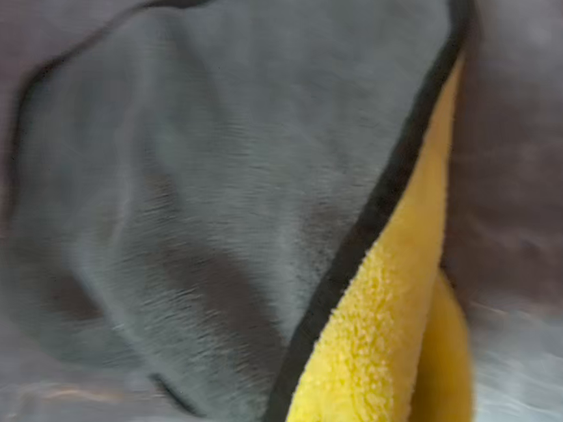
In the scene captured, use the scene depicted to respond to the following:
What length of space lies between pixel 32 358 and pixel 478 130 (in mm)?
286

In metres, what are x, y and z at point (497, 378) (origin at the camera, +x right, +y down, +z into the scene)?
(0.083, 0.060, 0.152)

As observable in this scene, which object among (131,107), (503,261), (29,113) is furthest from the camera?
(29,113)

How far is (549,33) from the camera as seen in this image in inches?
5.83

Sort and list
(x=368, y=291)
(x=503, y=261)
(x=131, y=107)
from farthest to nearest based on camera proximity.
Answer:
(x=131, y=107) → (x=503, y=261) → (x=368, y=291)

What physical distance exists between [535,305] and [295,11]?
15.1 cm

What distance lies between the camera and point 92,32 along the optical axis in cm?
27.6

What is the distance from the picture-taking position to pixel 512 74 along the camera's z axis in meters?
0.154

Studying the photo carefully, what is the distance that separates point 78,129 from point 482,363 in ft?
0.794

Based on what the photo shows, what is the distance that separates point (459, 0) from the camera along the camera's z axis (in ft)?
0.526

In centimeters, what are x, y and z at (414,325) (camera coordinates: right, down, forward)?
(3.1, 2.5, 9.5)

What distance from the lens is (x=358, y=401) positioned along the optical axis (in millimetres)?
89

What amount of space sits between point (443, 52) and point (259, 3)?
91 mm

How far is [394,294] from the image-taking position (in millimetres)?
96

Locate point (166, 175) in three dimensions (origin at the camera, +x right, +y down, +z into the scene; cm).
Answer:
(-5.3, -1.5, 22.9)

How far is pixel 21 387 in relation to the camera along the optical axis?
0.993 feet

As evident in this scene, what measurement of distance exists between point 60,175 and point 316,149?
0.170m

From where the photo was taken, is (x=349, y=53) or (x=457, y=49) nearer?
(x=457, y=49)

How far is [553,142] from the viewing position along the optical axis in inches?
5.73

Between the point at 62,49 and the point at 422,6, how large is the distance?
0.216m

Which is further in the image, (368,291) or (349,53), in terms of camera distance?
(349,53)

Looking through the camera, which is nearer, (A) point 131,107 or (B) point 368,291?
(B) point 368,291

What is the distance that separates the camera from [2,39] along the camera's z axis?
12.64 inches
